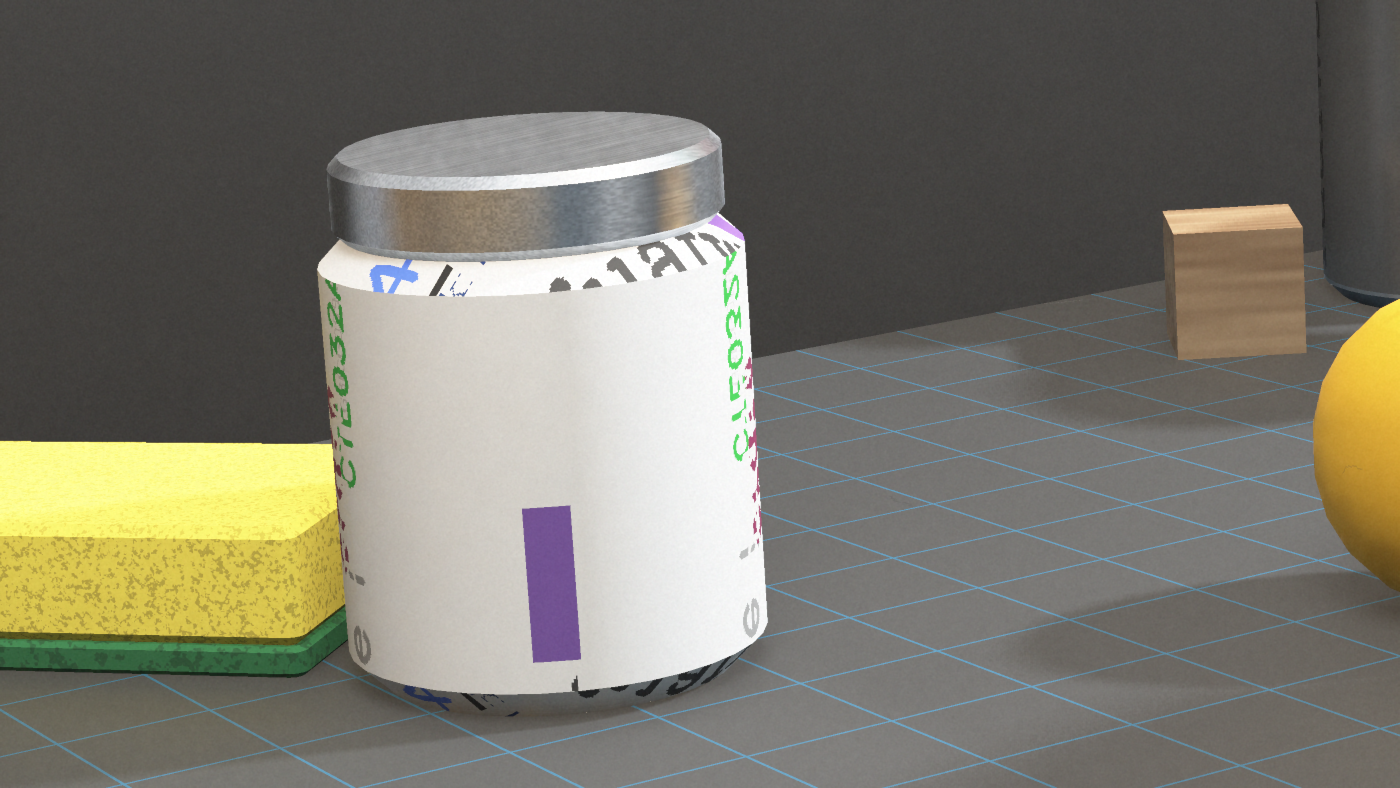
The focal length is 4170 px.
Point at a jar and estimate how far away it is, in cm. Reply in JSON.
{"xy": [542, 412], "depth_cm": 72.5}
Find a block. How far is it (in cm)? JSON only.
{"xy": [1234, 281], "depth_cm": 98.5}
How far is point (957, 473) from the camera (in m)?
0.896
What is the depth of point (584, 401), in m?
0.725
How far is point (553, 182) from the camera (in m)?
0.720
